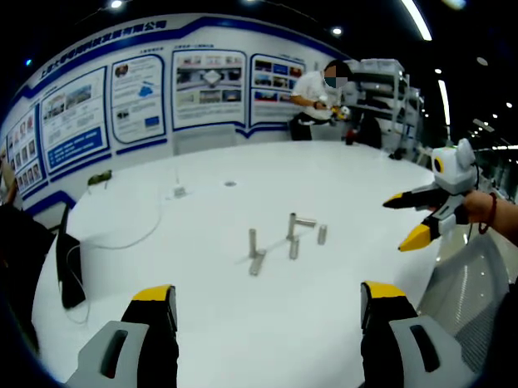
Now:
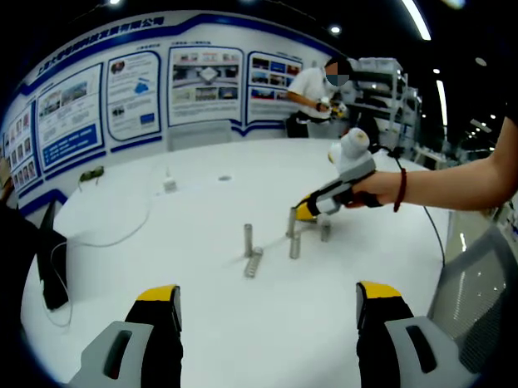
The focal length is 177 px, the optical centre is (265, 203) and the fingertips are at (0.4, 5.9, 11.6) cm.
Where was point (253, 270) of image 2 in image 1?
[257, 270]
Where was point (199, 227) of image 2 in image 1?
[208, 230]
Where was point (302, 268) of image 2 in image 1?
[303, 268]
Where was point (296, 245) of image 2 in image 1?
[295, 247]
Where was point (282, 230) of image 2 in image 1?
[283, 233]
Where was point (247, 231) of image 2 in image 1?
[251, 235]
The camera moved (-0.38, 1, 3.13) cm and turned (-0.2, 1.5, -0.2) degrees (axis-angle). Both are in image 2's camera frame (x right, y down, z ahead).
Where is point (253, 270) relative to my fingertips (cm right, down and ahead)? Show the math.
Same point in image 1: (257, 270)
Lens distortion: small
Without the rotation = (257, 270) rotated by (0.2, -1.5, 0.2) degrees = (252, 269)
Parallax in x = 252 - 253 = -1 px, too small to triangulate
Estimated depth ≈ 24.0 cm
Right of the camera ≈ -1.6 cm
Down from the camera ≈ 9.6 cm
From the fingertips = (right, down, depth) - fingertips = (-1.6, 9.6, 24.0) - (0.4, 5.9, 11.6) = (-2.0, 3.7, 12.4) cm
Between the fingers? no
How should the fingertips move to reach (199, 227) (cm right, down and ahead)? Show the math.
Same point in image 1: (208, 230)
Lens distortion: small
Without the rotation = (208, 230) rotated by (0.2, -1.5, 0.2) degrees = (203, 229)
Parallax in x = 203 - 199 = 4 px, too small to triangulate
Estimated depth ≈ 32.8 cm
Right of the camera ≈ -12.8 cm
Down from the camera ≈ 4.6 cm
From the fingertips = (right, down, depth) - fingertips = (-12.8, 4.6, 32.8) - (0.4, 5.9, 11.6) = (-13.2, -1.3, 21.2) cm
Between the fingers? no
